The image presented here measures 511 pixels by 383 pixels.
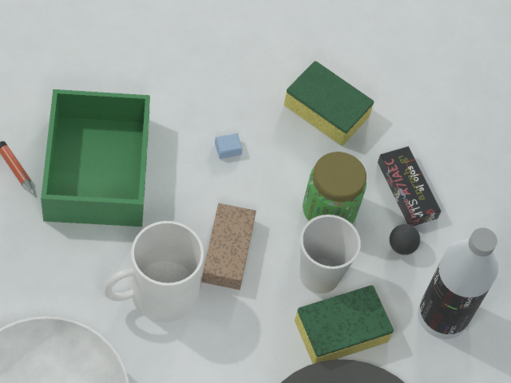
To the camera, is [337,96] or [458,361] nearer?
[458,361]

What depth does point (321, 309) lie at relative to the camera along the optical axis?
1554 mm

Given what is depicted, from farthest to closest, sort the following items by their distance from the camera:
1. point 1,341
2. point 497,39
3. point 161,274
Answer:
1. point 497,39
2. point 161,274
3. point 1,341

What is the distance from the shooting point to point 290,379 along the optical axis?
1526 mm

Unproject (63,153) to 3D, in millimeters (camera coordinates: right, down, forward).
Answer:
(-252, -50, 1666)

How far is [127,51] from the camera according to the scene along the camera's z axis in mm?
1760

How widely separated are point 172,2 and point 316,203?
0.40m

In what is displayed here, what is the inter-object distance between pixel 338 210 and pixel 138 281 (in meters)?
0.27

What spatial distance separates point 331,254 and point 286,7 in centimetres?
40.8

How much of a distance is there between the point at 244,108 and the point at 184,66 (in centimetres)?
10.5

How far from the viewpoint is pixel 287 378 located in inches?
60.08

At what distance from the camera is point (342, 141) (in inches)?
67.15

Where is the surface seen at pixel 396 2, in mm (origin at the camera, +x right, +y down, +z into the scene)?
(205, -275, 1847)

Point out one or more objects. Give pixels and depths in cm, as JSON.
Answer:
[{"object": "block", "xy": [228, 145], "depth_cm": 167.9}, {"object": "ball", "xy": [405, 239], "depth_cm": 161.1}]

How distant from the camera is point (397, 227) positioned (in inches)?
63.94

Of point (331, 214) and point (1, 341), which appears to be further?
point (331, 214)

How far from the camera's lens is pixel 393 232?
1.62 metres

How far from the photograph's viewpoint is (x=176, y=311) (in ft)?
5.07
